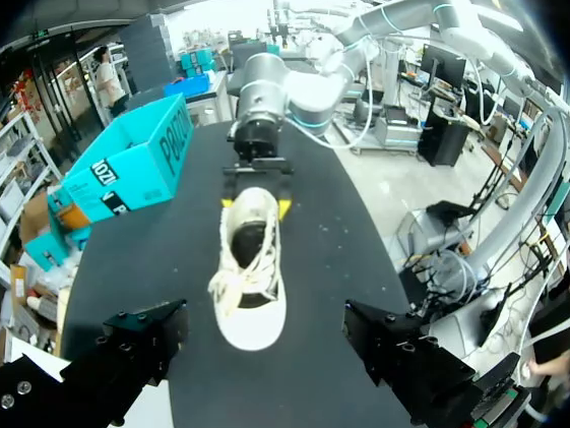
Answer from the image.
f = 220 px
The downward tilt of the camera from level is 48°.
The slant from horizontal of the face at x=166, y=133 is 90°.
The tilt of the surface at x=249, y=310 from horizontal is 24°.
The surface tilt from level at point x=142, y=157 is 89°.
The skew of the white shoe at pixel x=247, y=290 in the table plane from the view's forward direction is 1°.
